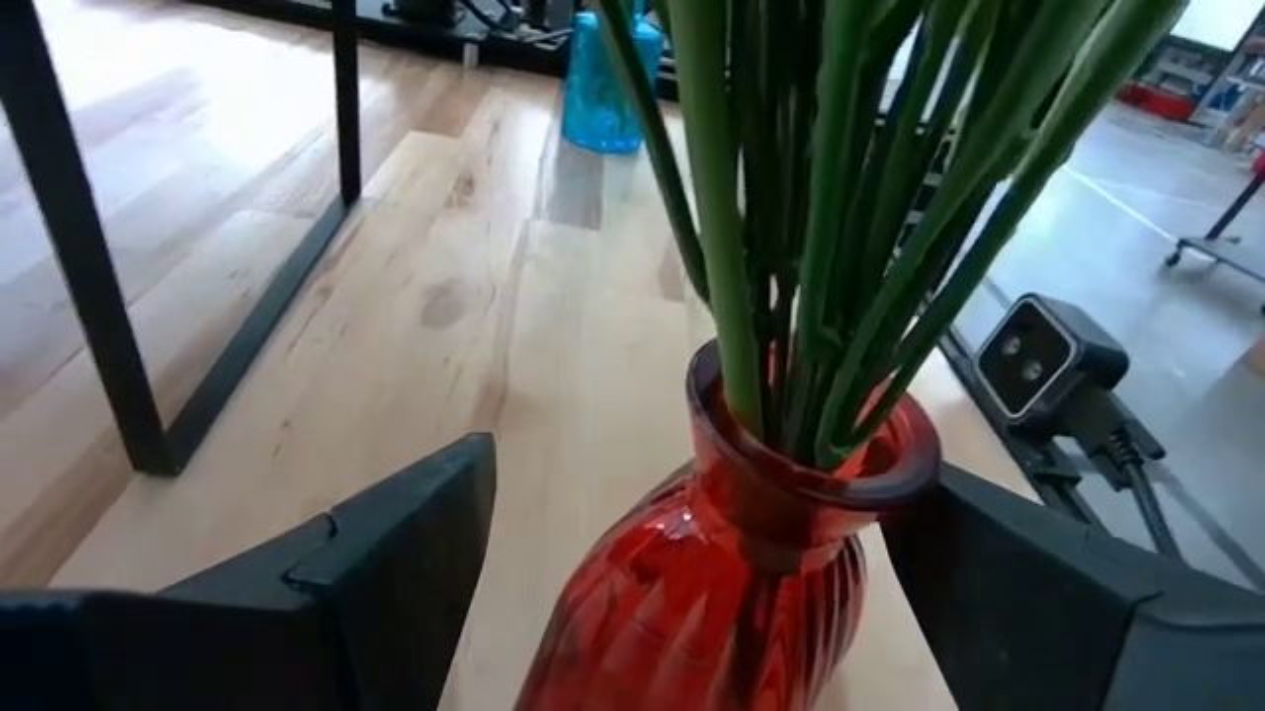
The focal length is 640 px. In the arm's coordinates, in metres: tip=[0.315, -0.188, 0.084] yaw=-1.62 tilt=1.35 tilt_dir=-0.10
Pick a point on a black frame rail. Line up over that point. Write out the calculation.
Black frame rail: pixel (161, 447)
Going straight down, the gripper lands: below the picture
Gap right in the picture: about -0.128 m
Gap up in the picture: about 0.050 m
Picture right, in the arm's axes = (cos(yaw), sin(yaw)) = (cos(-1.62), sin(-1.62)) = (-0.049, -0.999)
Picture up, in the arm's axes = (-sin(yaw), cos(yaw)) = (0.999, -0.049)
Move = gap right * picture right + gap up * picture up = -0.128 * (-0.049, -0.999) + 0.050 * (0.999, -0.049) = (0.056, 0.125) m
Goal = tip + move = (0.315, -0.188) + (0.056, 0.125) = (0.371, -0.063) m
Distance to move = sqrt(0.056^2 + 0.125^2) = 0.137 m
Already lined up (within 0.02 m)? 0.137 >= 0.02, so no
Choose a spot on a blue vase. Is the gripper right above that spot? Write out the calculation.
Blue vase: pixel (599, 117)
Going straight down, the gripper lands: below the picture
Gap right in the picture: about -0.032 m
Gap up in the picture: about 0.399 m
Picture right, in the arm's axes = (cos(yaw), sin(yaw)) = (cos(-1.62), sin(-1.62)) = (-0.049, -0.999)
Picture up, in the arm's axes = (-sin(yaw), cos(yaw)) = (0.999, -0.049)
Move = gap right * picture right + gap up * picture up = -0.032 * (-0.049, -0.999) + 0.399 * (0.999, -0.049) = (0.400, 0.012) m
Goal = tip + move = (0.315, -0.188) + (0.400, 0.012) = (0.715, -0.176) m
Distance to move = sqrt(0.400^2 + 0.012^2) = 0.400 m
Lined up (within 0.02 m)? 0.400 >= 0.02, so no
